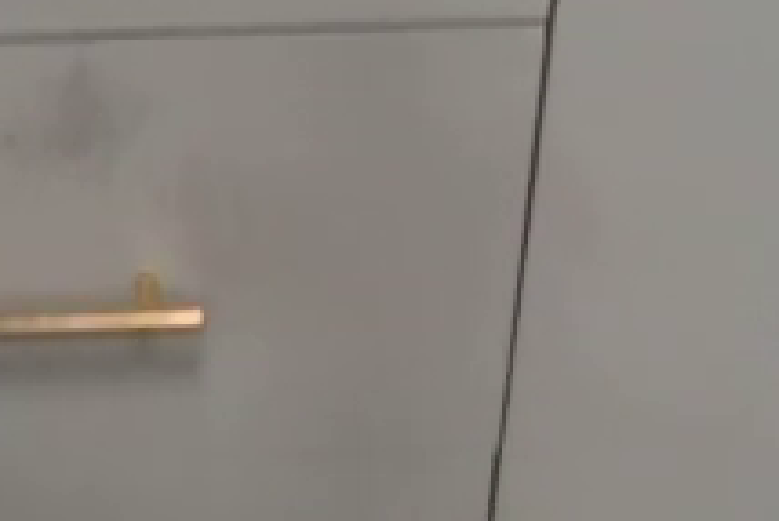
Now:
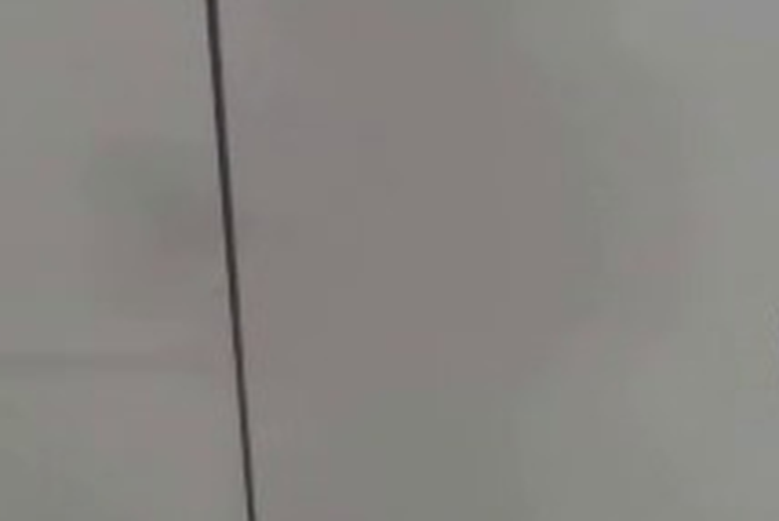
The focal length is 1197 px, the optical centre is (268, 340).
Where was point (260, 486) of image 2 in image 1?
[556, 119]
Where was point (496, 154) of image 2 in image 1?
out of view
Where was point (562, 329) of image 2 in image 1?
out of view
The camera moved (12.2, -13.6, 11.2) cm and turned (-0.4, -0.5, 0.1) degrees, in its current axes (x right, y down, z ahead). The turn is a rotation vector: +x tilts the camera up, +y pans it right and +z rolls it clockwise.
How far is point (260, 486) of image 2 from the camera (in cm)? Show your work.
Same point in image 1: (556, 119)
Lens distortion: small
With the camera's turn undone = (556, 119) rotated by (0.4, 0.5, -0.1) degrees = (567, 109)
Parallax in y = 109 − 486 = -377 px
Pixels from centre = 109 − 340 = -231 px
Depth = (focal length × move down − pixels from centre × move ahead) ÷ parallax = (1197 × (-13.6) − (-231) × 11.2) ÷ (-377) = (-16279.2 − (-2587.2)) ÷ (-377) = -13692 ÷ (-377) = 36.3 cm
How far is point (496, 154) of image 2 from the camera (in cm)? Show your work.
Same point in image 1: out of view, so can't triangulate
Depth by eye ≈ 28.0 cm
